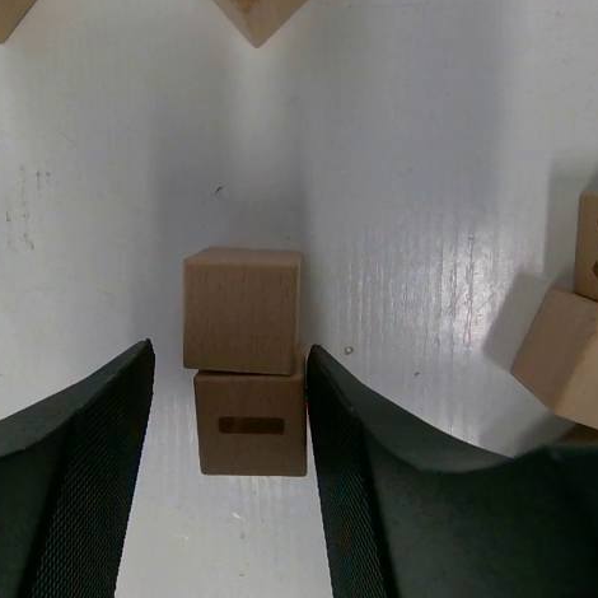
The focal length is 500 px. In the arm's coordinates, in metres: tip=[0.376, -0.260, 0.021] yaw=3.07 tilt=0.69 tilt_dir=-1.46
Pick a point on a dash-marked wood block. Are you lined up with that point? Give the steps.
Dash-marked wood block: at (250, 424)
Going straight down, the gripper lands at: (227, 354)
Gap right in the image ≈ 0.009 m
Gap up in the image ≈ -0.013 m
Image right, in the arm's axes = (cos(yaw), sin(yaw)) = (cos(3.07), sin(3.07)) = (-0.997, 0.072)
Image up, in the arm's axes = (-sin(yaw), cos(yaw)) = (-0.072, -0.997)
Move = gap right * image right + gap up * image up = 0.009 * (-0.997, 0.072) + (-0.013) * (-0.072, -0.997) = (-0.008, 0.014) m
Goal = tip + move = (0.376, -0.260) + (-0.008, 0.014) = (0.368, -0.246) m
Length of the move = sqrt((-0.008)^2 + 0.014^2) = 0.016 m
Lined up (within 0.02 m)? 0.016 < 0.02, so yes
